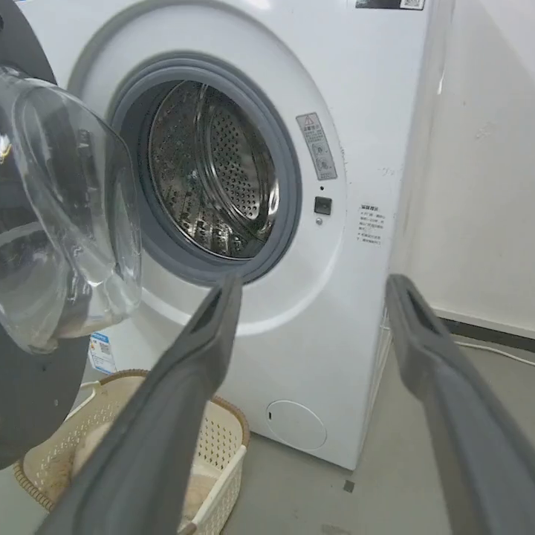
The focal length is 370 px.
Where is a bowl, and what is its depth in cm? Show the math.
Position in the image: (53, 207)
Edge pixels: (41, 79), (64, 338)
Apparent span = √((64 - 41)² + (338 - 79)²) = 260 px
Physical span ≈ 24.6 cm
Depth = focal length × physical span / apparent span = 370 × 24.6 / 260 = 35.0 cm
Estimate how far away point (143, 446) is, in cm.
6.3
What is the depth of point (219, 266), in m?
0.613
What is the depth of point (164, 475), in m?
0.063
